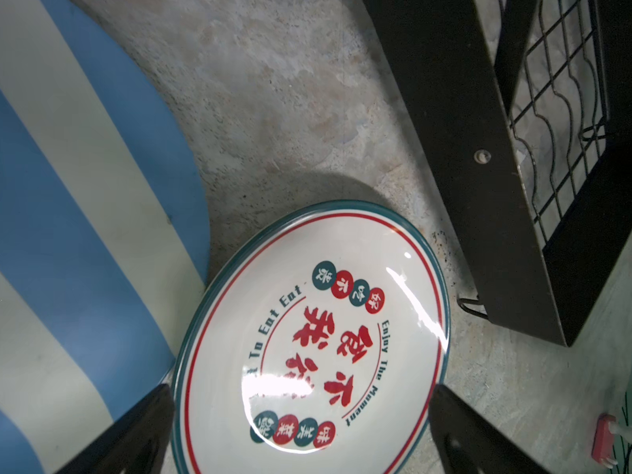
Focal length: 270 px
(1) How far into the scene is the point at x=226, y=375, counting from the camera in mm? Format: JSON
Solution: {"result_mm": 147}
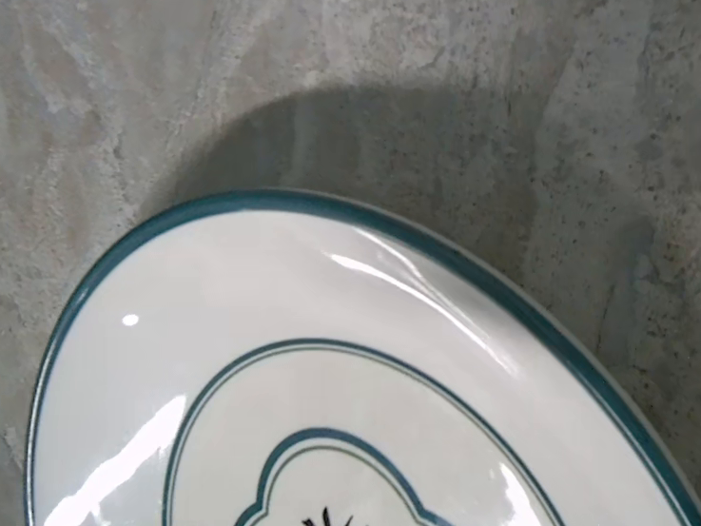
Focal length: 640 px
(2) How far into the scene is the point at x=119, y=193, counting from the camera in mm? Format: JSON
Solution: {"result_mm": 207}
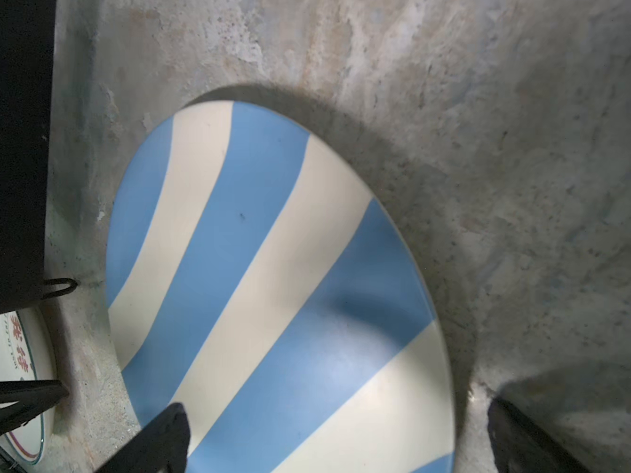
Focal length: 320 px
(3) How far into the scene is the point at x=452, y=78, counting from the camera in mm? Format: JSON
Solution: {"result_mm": 87}
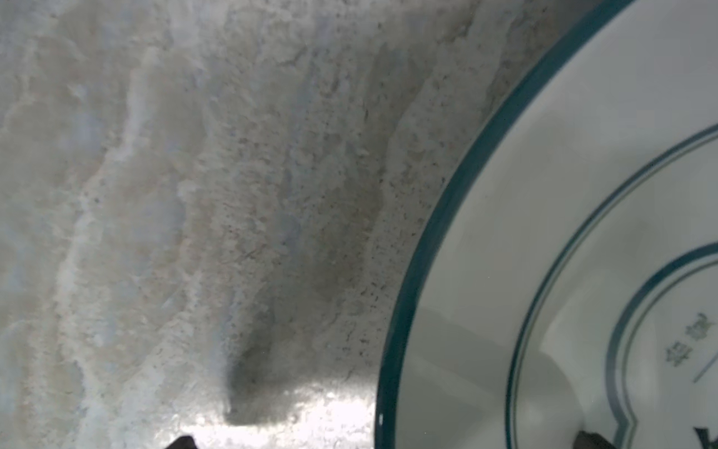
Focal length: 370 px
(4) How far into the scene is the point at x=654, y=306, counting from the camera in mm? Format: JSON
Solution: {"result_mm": 84}
